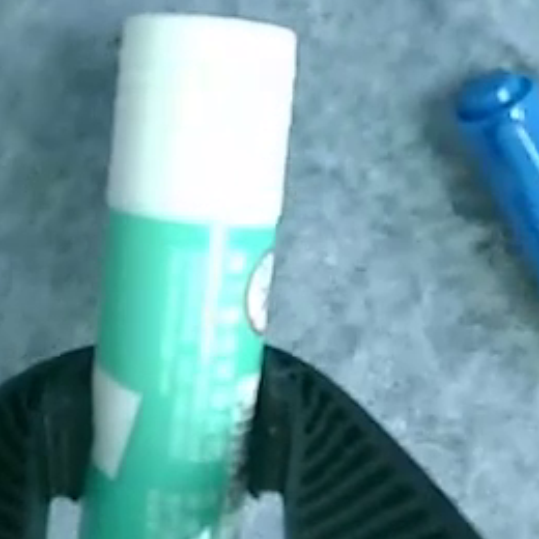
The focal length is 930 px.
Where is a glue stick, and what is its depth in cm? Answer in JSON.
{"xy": [204, 98], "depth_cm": 10.4}
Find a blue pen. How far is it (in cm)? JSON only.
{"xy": [508, 123], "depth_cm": 11.7}
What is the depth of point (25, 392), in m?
0.110
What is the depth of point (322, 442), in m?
0.105
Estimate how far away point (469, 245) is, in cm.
13.4
